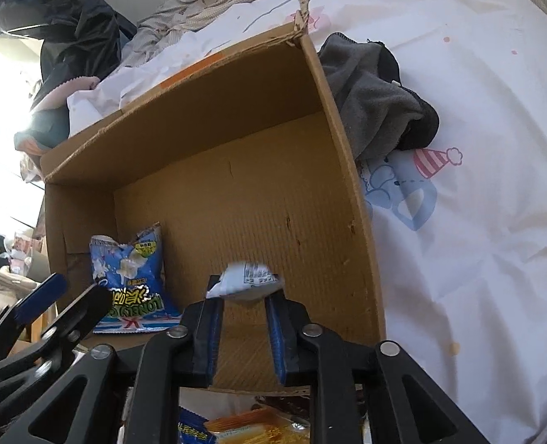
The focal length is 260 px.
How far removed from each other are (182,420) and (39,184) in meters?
2.952

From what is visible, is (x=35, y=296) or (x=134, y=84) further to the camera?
(x=134, y=84)

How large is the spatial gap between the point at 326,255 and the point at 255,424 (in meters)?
0.147

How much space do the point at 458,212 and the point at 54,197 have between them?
1.283ft

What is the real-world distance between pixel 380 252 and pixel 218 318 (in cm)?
15.2

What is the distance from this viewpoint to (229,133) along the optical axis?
211 millimetres

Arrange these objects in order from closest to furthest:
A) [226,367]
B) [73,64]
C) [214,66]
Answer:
[214,66], [226,367], [73,64]

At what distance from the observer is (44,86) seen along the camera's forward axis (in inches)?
15.59

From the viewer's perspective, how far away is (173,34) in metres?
0.619

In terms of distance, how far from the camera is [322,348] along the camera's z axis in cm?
7.1

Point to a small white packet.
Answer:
[244,280]

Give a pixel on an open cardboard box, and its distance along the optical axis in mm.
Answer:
(211, 108), 165 mm

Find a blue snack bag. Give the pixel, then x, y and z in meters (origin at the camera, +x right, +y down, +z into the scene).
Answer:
(137, 270), at (-0.127, 0.047, 0.213)

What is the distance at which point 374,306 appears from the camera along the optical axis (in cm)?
10.3

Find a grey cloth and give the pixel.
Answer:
[373,100]

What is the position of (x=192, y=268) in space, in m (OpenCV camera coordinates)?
(-0.078, 0.045, 0.237)

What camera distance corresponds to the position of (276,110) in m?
0.188

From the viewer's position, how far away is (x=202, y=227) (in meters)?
0.235

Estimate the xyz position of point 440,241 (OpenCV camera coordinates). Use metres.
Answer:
(0.137, 0.016, 0.177)

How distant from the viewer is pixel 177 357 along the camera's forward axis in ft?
0.223

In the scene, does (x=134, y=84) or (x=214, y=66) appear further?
(x=134, y=84)
